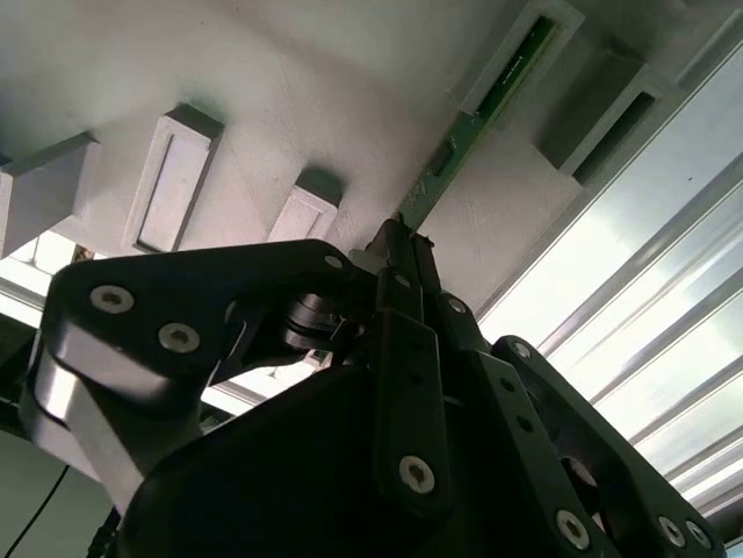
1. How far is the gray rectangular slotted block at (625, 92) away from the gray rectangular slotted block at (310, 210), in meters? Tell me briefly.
It's about 0.102 meters.
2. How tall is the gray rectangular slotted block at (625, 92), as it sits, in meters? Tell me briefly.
It stands 0.024 meters high.
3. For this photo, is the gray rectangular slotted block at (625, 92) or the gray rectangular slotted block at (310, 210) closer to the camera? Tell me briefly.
The gray rectangular slotted block at (625, 92), I think.
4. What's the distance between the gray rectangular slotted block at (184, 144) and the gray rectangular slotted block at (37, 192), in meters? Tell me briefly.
About 0.049 meters, straight-line.
